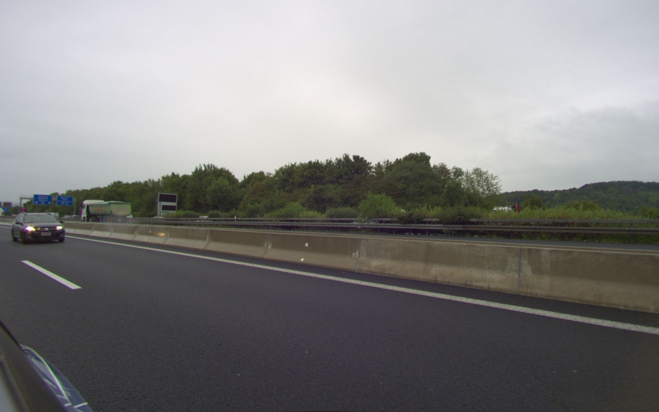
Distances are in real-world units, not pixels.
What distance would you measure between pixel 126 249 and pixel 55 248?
11.8 feet

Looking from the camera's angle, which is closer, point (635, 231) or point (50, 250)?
point (50, 250)

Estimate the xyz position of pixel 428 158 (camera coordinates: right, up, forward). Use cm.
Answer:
(1849, 808, 6090)

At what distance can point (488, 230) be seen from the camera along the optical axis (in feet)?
68.6

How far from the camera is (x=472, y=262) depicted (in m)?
6.57

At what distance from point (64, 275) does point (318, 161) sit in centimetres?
6356

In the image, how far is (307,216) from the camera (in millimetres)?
31748

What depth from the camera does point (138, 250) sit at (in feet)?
45.5

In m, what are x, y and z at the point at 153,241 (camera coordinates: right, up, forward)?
(-7.89, -1.66, 15.81)

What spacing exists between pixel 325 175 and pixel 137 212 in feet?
114

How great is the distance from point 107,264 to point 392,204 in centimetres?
2076

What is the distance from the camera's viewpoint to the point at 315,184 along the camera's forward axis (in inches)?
2682

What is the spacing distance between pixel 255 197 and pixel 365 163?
25.2m

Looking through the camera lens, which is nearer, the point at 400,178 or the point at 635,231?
the point at 635,231

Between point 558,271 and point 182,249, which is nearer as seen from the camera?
point 558,271

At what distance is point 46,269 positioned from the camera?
9171 millimetres

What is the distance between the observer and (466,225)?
2213 centimetres

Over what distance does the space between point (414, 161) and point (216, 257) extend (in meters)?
54.5

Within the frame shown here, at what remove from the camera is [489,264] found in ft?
20.8

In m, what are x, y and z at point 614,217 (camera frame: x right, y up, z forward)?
(15.08, -0.67, 17.82)

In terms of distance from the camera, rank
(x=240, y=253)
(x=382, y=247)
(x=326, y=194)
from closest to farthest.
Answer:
(x=382, y=247), (x=240, y=253), (x=326, y=194)

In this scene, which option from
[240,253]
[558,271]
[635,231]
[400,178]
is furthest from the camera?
[400,178]

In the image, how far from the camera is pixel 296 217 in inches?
1298
